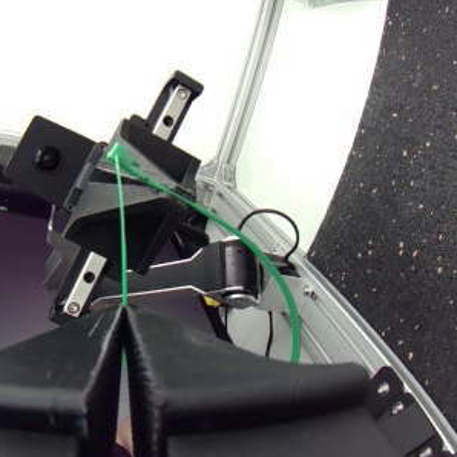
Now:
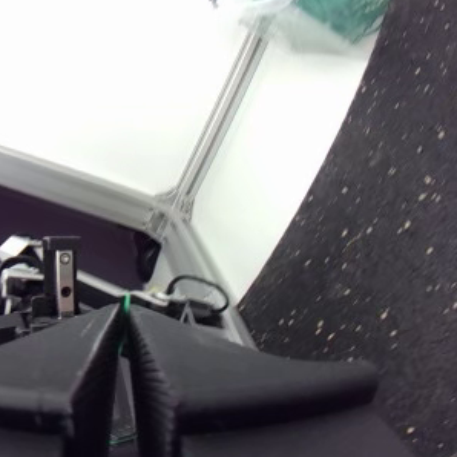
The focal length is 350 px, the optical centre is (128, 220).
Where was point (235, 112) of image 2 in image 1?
[263, 75]
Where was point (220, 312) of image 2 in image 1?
[288, 258]
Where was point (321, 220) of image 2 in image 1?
[378, 147]
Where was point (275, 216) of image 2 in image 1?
[328, 159]
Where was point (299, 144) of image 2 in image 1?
[338, 87]
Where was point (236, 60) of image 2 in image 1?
[256, 25]
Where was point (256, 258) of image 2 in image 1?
[317, 203]
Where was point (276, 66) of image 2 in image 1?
[295, 21]
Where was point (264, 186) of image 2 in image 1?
[310, 133]
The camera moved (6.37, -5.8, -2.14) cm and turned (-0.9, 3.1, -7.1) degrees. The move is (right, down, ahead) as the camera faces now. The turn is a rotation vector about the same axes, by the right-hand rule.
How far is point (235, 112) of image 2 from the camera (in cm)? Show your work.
Match in image 1: (263, 75)
Lens distortion: too large to triangulate
Depth by eye ≈ 71.1 cm
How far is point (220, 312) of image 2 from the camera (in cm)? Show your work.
Match in image 1: (288, 258)
Lens distortion: too large to triangulate
Depth by eye ≈ 48.4 cm
